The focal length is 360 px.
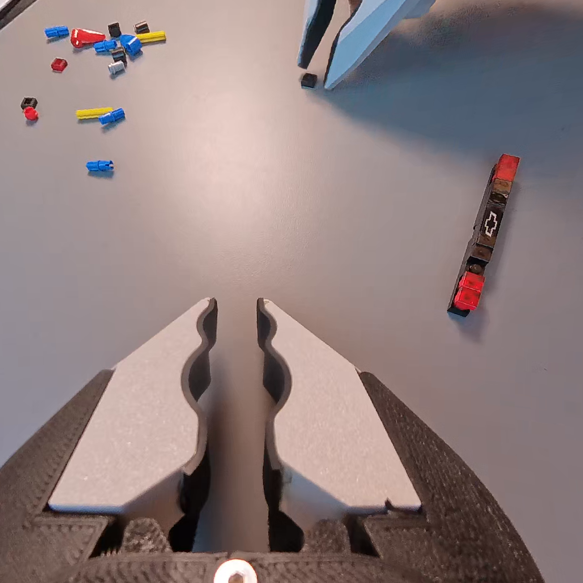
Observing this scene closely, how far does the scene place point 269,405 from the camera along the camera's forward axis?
14.8 cm

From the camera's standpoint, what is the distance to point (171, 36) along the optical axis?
26.4 cm

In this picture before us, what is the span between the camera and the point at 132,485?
0.194ft

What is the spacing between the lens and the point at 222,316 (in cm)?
16.6

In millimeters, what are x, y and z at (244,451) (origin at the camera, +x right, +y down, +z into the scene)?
(-20, 66, 138)

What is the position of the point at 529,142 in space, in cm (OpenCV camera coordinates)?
(12.1, -7.5, 22.3)

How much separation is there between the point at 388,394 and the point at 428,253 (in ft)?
0.372

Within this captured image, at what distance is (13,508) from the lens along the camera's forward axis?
0.169 feet

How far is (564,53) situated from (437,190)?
0.130 m

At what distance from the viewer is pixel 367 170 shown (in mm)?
212

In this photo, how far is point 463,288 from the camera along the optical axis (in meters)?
0.169

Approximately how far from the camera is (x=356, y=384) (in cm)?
9.3

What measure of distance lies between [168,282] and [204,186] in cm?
6.2

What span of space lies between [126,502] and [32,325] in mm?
143

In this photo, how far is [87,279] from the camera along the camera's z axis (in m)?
0.172

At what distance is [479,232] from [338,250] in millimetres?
61

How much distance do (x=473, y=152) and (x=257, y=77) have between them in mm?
136

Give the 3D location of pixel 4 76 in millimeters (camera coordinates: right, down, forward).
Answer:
(-199, -147, 242)
